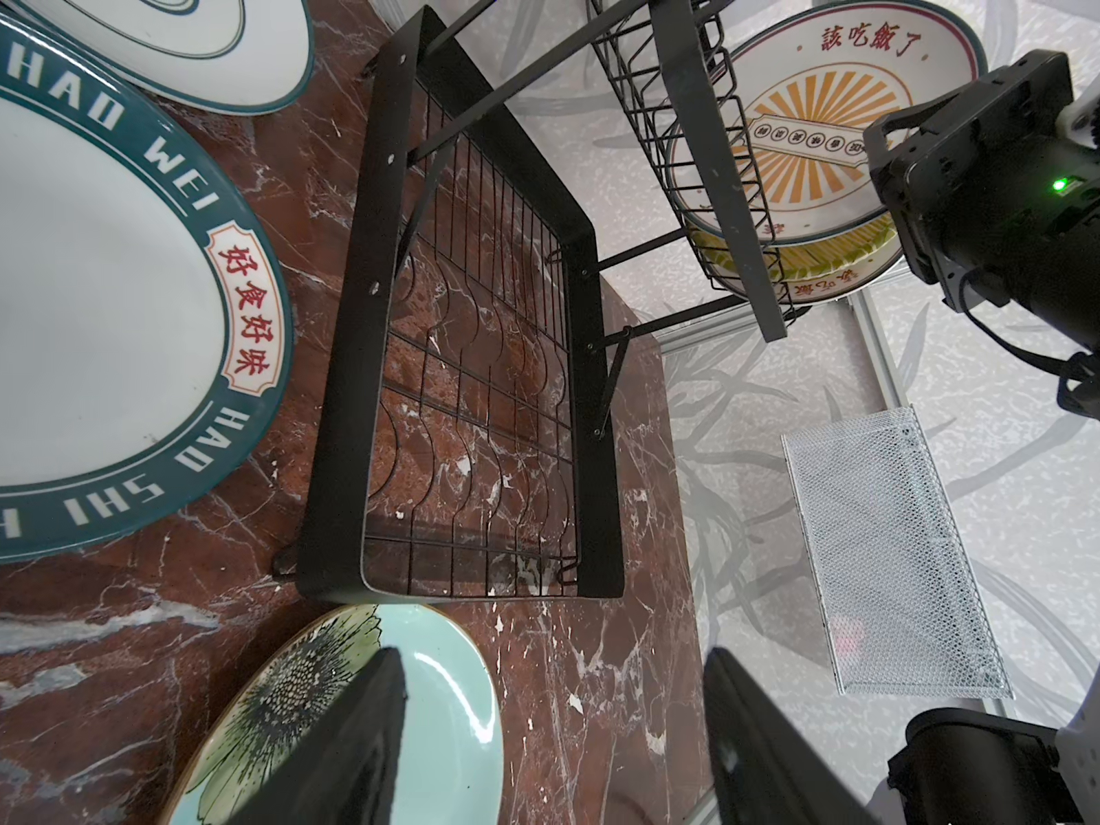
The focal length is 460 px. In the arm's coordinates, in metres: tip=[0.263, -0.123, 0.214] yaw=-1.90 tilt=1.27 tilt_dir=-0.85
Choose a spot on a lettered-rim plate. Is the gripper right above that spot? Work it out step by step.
Lettered-rim plate: at (37, 525)
Where the gripper would land: (136, 679)
Error right in the image: about -0.052 m
Error up in the image: about 0.044 m
Image right, in the arm's axes = (cos(yaw), sin(yaw)) = (cos(-1.90), sin(-1.90)) = (-0.323, -0.946)
Image up, in the arm's axes = (-sin(yaw), cos(yaw)) = (0.946, -0.323)
Move = error right * image right + error up * image up = -0.052 * (-0.323, -0.946) + 0.044 * (0.946, -0.323) = (0.058, 0.035) m
Goal = tip + move = (0.263, -0.123) + (0.058, 0.035) = (0.321, -0.088) m
Length of the move = sqrt(0.058^2 + 0.035^2) = 0.068 m
Lined up (within 0.02 m)? 0.068 >= 0.02, so no
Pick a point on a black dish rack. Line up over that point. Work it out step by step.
Black dish rack: at (463, 479)
Where the gripper would land: (136, 679)
Error right in the image: about 0.170 m
Error up in the image: about 0.135 m
Image right, in the arm's axes = (cos(yaw), sin(yaw)) = (cos(-1.90), sin(-1.90)) = (-0.323, -0.946)
Image up, in the arm's axes = (-sin(yaw), cos(yaw)) = (0.946, -0.323)
Move = error right * image right + error up * image up = 0.170 * (-0.323, -0.946) + 0.135 * (0.946, -0.323) = (0.073, -0.204) m
Goal = tip + move = (0.263, -0.123) + (0.073, -0.204) = (0.336, -0.327) m
Length of the move = sqrt(0.073^2 + (-0.204)^2) = 0.217 m
Lined up before moving (within 0.02 m)? 0.217 >= 0.02, so no
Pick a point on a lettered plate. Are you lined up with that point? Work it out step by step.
Lettered plate: at (97, 316)
Where the gripper would land: (136, 679)
Error right in the image: about -0.064 m
Error up in the image: about 0.127 m
Image right, in the arm's axes = (cos(yaw), sin(yaw)) = (cos(-1.90), sin(-1.90)) = (-0.323, -0.946)
Image up, in the arm's axes = (-sin(yaw), cos(yaw)) = (0.946, -0.323)
Move = error right * image right + error up * image up = -0.064 * (-0.323, -0.946) + 0.127 * (0.946, -0.323) = (0.141, 0.020) m
Goal = tip + move = (0.263, -0.123) + (0.141, 0.020) = (0.404, -0.103) m
Length of the move = sqrt(0.141^2 + 0.020^2) = 0.142 m
Lined up (within 0.02 m)? 0.142 >= 0.02, so no
